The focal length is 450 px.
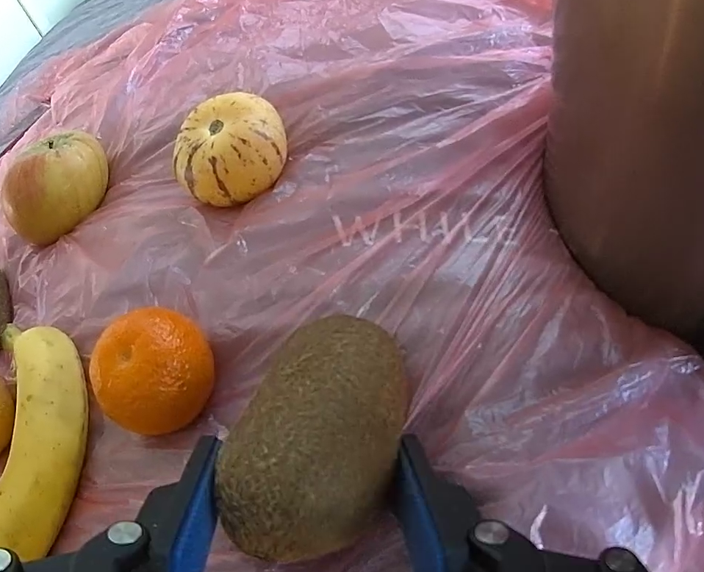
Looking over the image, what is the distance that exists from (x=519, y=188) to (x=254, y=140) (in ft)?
0.36

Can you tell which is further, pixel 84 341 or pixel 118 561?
pixel 84 341

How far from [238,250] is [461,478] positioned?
0.395ft

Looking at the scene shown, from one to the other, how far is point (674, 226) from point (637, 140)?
27mm

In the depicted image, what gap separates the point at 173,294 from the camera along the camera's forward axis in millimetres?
172

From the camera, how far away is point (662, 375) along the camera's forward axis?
11.1cm

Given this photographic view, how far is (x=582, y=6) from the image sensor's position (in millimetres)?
94

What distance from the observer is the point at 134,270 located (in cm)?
18.6

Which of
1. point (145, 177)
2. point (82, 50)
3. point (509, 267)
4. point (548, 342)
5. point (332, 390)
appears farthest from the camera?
point (82, 50)

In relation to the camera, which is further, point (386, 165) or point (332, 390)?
point (386, 165)

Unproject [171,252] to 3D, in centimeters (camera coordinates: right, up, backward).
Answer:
(-7.8, 1.6, -18.6)

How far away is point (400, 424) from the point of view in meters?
0.11

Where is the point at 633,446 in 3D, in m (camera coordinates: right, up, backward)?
(0.074, -0.039, -0.095)

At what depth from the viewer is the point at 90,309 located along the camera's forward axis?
0.18 m

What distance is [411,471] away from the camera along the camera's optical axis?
99 millimetres

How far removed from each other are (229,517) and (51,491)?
9.8 cm

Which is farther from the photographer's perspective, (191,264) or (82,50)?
(82,50)

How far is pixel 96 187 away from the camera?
23.3cm

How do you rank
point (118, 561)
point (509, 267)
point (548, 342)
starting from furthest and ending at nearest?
point (509, 267) → point (548, 342) → point (118, 561)

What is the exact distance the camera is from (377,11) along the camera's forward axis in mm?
245

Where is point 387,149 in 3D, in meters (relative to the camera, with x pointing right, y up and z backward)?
(0.016, 0.059, -0.189)

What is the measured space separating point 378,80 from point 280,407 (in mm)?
173

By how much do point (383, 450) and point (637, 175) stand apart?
0.336ft
